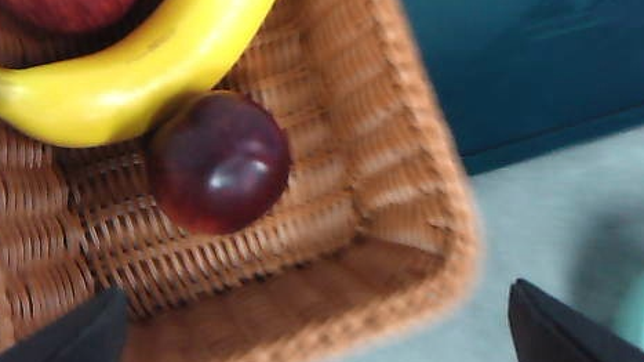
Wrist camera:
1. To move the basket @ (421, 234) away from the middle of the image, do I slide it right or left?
Right
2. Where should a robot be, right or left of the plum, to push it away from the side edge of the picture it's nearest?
Left
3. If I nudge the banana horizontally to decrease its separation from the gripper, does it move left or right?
Right
